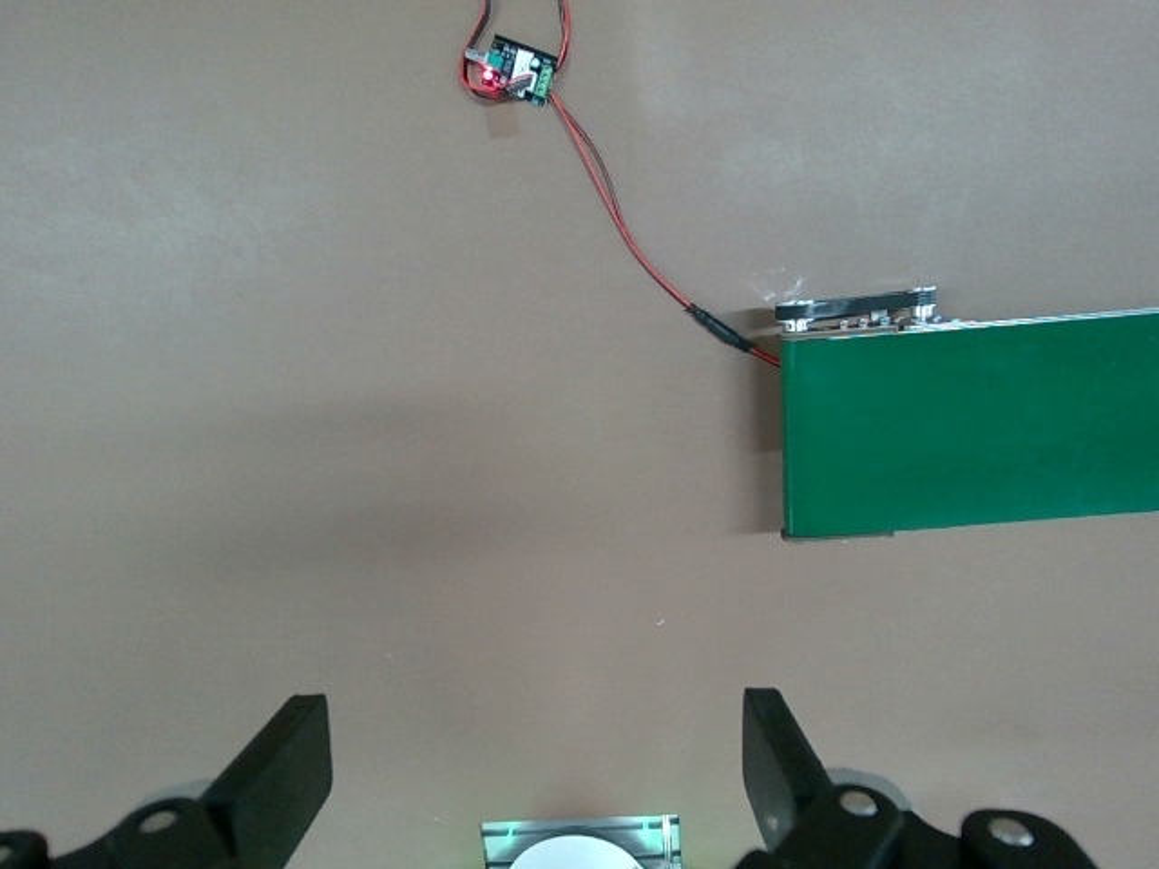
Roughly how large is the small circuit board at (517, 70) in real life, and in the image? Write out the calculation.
True size ≈ 4.9 cm
Edges: (486, 58), (551, 83)
Apparent size = √((551 − 486)² + (83 − 58)²) = 70 px
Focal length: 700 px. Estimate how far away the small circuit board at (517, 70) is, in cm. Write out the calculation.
Distance from the camera = focal length × true size / apparent size = 700 × 4.9 / 70 = 49.0 cm
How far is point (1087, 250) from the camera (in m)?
0.536
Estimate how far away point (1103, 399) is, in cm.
49.2
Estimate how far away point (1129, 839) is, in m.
0.670
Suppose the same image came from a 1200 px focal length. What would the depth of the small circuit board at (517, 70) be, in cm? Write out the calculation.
Distance from the camera = focal length × true size / apparent size = 1200 × 4.9 / 70 = 84.0 cm
